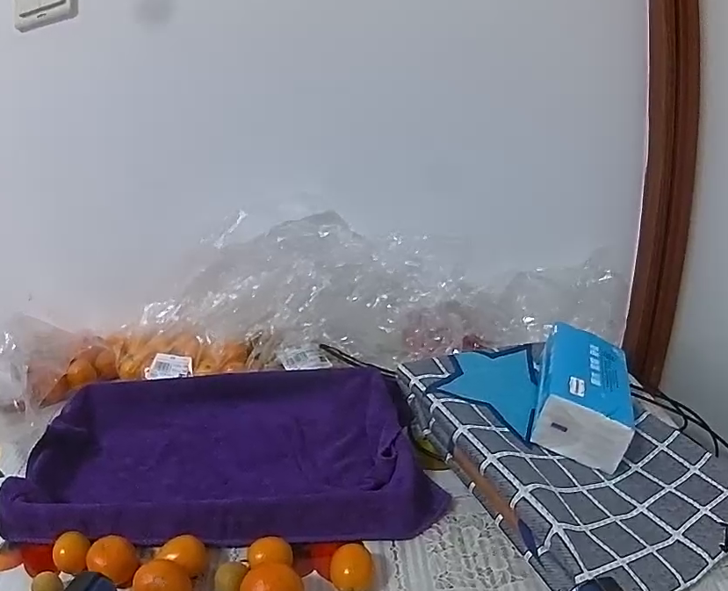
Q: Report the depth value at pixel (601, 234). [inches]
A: Its depth is about 28.1in.
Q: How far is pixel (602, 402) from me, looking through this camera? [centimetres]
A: Its depth is about 43.7cm.
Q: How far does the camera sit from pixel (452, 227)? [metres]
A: I'd estimate 0.698m.
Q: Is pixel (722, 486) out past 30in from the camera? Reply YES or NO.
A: NO.
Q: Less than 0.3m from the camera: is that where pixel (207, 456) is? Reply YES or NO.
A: NO.
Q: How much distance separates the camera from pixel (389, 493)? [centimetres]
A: Maybe 38.5cm.
